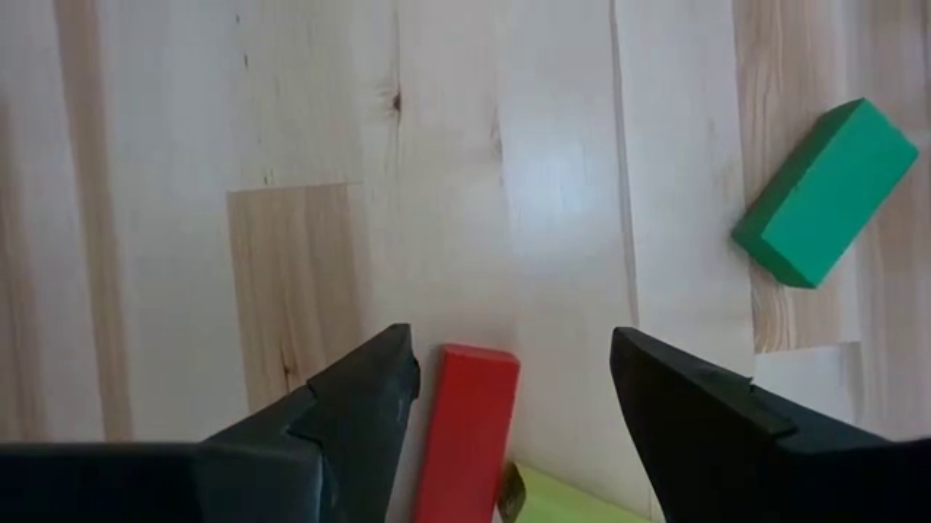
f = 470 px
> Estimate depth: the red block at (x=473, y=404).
About 5.7 inches.
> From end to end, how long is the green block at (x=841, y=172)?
2.5 inches or so.
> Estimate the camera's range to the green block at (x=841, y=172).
The camera is 6.2 inches from the green block at (x=841, y=172).
